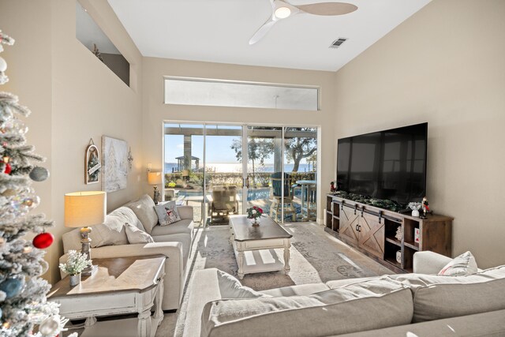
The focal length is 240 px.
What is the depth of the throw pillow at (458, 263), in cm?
138.6
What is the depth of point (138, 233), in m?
2.28
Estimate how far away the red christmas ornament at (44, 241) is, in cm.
102.1
